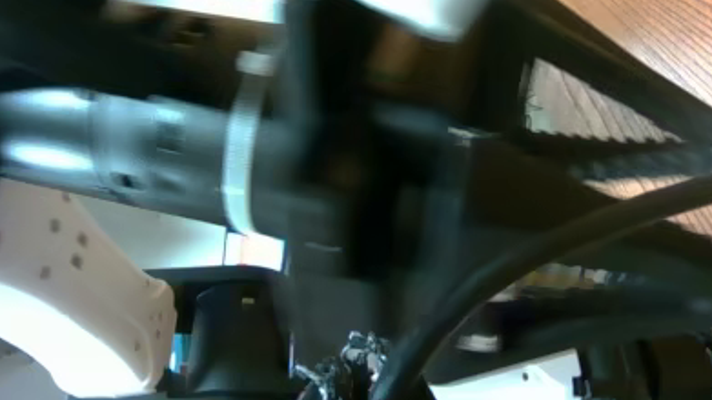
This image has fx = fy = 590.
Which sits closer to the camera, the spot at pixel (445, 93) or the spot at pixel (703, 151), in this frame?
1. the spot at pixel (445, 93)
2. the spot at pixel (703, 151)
1.
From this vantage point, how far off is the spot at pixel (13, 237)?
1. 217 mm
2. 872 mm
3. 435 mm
1.
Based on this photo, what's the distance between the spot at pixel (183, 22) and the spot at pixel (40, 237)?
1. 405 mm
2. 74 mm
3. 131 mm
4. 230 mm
3.
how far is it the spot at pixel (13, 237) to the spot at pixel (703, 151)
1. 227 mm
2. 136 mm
1.
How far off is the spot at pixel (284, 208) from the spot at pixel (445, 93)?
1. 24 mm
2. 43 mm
2.
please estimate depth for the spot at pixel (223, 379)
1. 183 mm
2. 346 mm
2.
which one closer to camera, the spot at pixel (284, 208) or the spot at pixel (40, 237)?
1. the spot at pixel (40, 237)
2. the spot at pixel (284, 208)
2.
